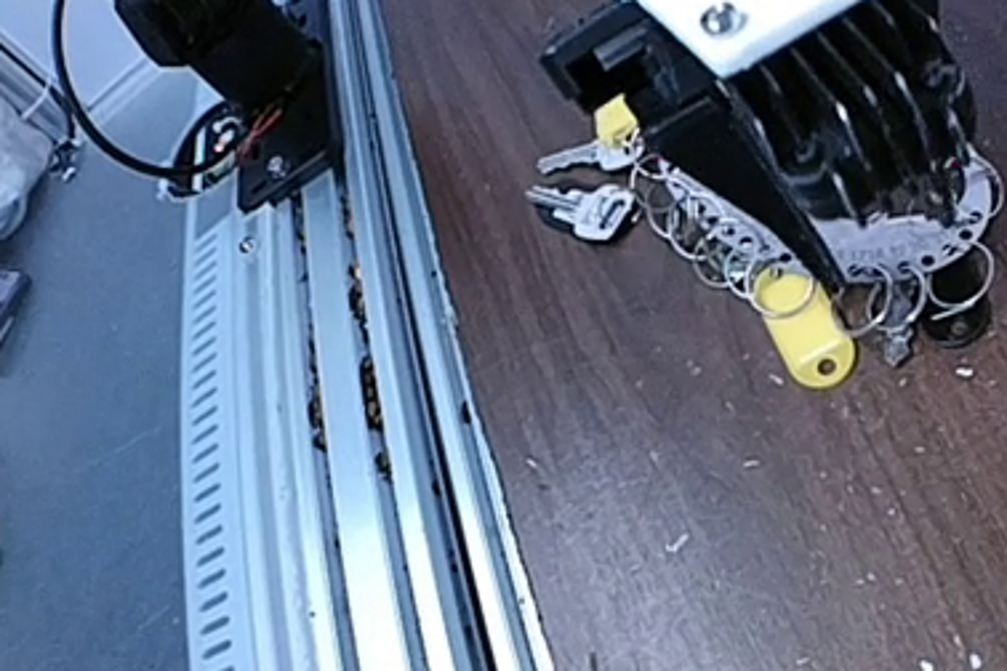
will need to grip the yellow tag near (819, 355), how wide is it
In reality, the yellow tag near (819, 355) is 0.8 inches wide.
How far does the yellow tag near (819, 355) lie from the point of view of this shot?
The estimated depth of the yellow tag near (819, 355) from the camera is 10.9 inches.
